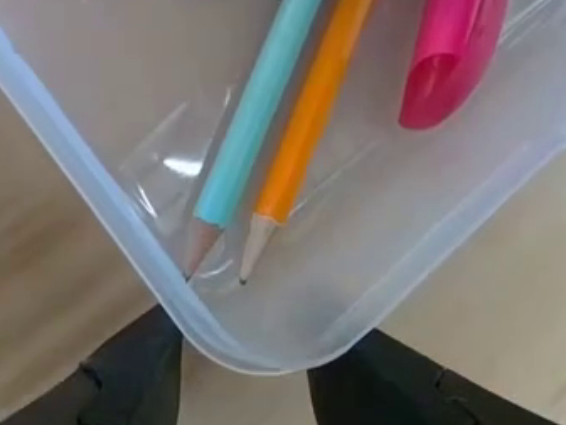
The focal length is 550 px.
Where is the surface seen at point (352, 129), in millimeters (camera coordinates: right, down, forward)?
(16, -20, 138)

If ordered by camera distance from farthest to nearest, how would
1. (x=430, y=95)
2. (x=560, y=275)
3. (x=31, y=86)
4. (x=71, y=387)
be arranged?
(x=560, y=275) > (x=430, y=95) > (x=31, y=86) > (x=71, y=387)

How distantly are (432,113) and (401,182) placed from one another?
0.021m

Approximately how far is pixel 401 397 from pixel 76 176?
0.245ft

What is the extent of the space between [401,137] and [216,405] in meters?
0.080

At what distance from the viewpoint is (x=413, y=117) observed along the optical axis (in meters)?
0.129

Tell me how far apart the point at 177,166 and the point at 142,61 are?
0.023 metres

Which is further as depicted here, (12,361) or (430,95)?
(430,95)

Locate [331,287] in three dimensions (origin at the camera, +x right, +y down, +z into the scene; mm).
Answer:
(11, 18, 132)

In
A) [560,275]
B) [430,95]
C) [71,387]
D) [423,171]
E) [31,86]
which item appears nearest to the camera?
[71,387]

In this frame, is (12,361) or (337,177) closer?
(12,361)

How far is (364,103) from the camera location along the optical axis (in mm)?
139

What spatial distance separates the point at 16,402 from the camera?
103 mm

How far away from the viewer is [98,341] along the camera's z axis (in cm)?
11.2

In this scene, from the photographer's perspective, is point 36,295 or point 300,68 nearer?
point 36,295

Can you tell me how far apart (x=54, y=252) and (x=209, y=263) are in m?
0.033

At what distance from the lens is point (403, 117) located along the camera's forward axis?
13.0cm

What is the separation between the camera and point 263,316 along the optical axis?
123 millimetres

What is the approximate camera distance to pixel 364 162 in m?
0.139

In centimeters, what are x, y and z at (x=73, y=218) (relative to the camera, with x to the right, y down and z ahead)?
(-4.4, 0.1, 11.0)

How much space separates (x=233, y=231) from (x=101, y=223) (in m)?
0.029

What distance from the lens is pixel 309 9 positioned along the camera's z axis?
0.124 m

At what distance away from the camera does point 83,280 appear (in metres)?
0.111
